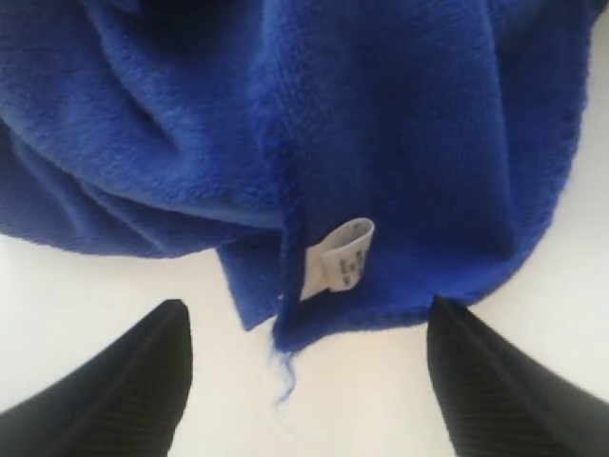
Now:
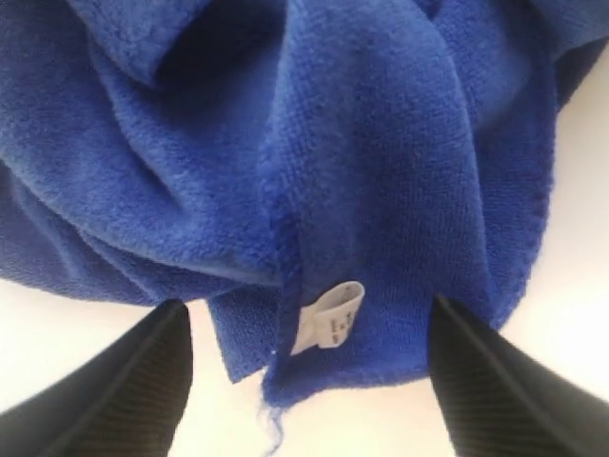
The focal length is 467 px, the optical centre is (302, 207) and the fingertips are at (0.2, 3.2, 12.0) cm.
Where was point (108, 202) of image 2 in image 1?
[99, 145]
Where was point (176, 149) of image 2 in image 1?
[168, 84]
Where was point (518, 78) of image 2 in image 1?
out of view
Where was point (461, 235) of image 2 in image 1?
[481, 163]
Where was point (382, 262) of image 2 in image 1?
[394, 196]
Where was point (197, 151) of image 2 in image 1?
[190, 85]
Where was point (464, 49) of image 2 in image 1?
out of view
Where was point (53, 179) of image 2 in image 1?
[43, 124]
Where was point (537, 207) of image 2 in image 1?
[566, 129]
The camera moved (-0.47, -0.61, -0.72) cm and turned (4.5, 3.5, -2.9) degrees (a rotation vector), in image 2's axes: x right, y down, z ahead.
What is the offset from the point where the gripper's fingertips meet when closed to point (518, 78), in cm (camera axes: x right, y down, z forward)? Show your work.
Match in image 1: out of view, so can't triangulate
Depth ≈ 13.9 cm
Right of the camera = (x - centre x) × depth / focal length = (518 - 302) × 13.9 / 467 = 6.4 cm
Down from the camera = (y - centre y) × depth / focal length = (78 - 207) × 13.9 / 467 = -3.8 cm
From the fingertips = (right, down, depth) - fingertips = (6.4, -3.8, 13.9) - (0.2, 3.2, 12.0) = (6.2, -7.0, 1.9) cm
Between the fingers? no
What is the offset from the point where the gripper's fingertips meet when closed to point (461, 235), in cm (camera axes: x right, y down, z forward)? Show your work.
Match in image 1: (481, 163)
Lens distortion: small
Without the rotation = (481, 163) rotated by (-4.5, -3.5, 2.9) degrees = (449, 209)
Parallax in y = 209 - 235 = -26 px
Pixels from centre = 209 - 207 = 2 px
Depth = (focal length × move down - pixels from centre × move ahead) / parallax = (467 × (-0.61) - 2 × (-0.72)) / (-26) = (-284.87 - (-1.44)) / (-26) = -283.43 / (-26) = 10.9 cm
Right of the camera = (x - centre x) × depth / focal length = (461 - 302) × 10.9 / 467 = 3.7 cm
Down from the camera = (y - centre y) × depth / focal length = (235 - 207) × 10.9 / 467 = 0.7 cm
From the fingertips = (right, down, depth) - fingertips = (3.7, 0.7, 10.9) - (0.2, 3.2, 12.0) = (3.5, -2.5, -1.1) cm
Between the fingers? no
